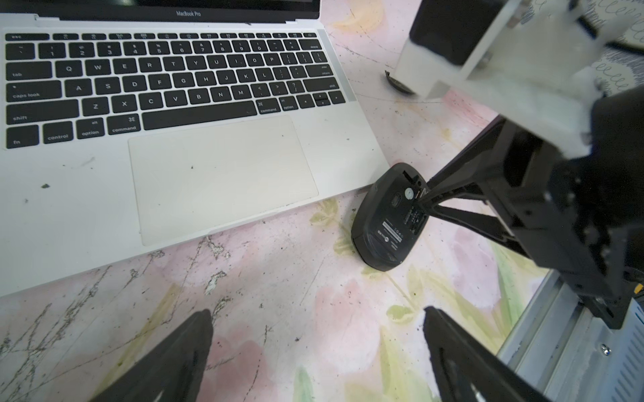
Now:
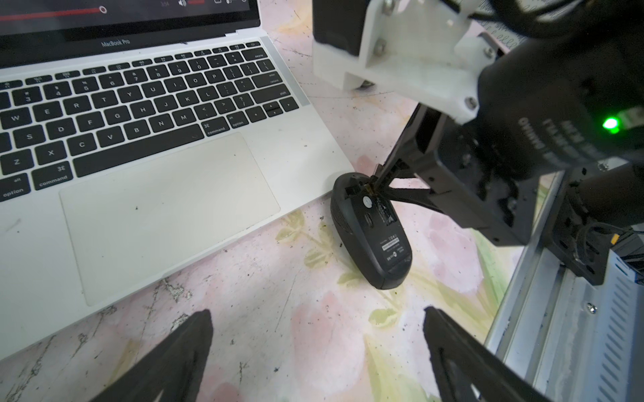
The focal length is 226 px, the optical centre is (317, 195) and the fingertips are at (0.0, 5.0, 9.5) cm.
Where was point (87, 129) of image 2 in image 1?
[157, 88]
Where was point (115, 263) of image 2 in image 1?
[168, 213]
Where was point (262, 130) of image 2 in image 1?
[310, 117]
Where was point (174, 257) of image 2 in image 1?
[218, 218]
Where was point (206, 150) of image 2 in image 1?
[258, 127]
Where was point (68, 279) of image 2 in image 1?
[128, 218]
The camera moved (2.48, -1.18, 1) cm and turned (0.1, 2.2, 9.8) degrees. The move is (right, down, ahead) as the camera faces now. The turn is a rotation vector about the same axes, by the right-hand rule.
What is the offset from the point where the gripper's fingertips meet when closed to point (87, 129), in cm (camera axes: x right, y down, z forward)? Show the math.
In image 1: (157, 88)
Lens distortion: small
With the camera's turn undone = (157, 88) rotated by (-0.1, -2.2, -9.8) degrees = (127, 116)
Disparity in x = 127 − 87 = 40 px
Pixels from centre = 127 − 317 = -190 px
Depth = (focal length × move right − pixels from centre × move ahead) / disparity = (226 × 2.48 − (-190) × 1) / 40 = (560.48 − (-190)) / 40 = 750.48 / 40 = 18.8 cm
Right of the camera ≈ -19.2 cm
Down from the camera ≈ -5.1 cm
Offset = (right, down, depth) − fingertips = (-19.2, -5.1, 18.8) − (0.0, 5.0, 9.5) = (-19.2, -10.1, 9.3) cm
Is that point where the fingertips would close? no
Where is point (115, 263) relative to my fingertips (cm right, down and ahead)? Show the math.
In image 1: (168, 213)
Lens distortion: small
With the camera's turn undone = (168, 213) rotated by (-0.1, -2.2, -9.8) degrees = (161, 240)
Disparity in x = 161 − 115 = 46 px
Pixels from centre = 161 − 317 = -156 px
Depth = (focal length × move right − pixels from centre × move ahead) / disparity = (226 × 2.48 − (-156) × 1) / 46 = (560.48 − (-156)) / 46 = 716.48 / 46 = 15.6 cm
Right of the camera ≈ -14.0 cm
Down from the camera ≈ 4.4 cm
Offset = (right, down, depth) − fingertips = (-14.0, 4.4, 15.6) − (0.0, 5.0, 9.5) = (-14.0, -0.6, 6.1) cm
Is that point where the fingertips would close? no
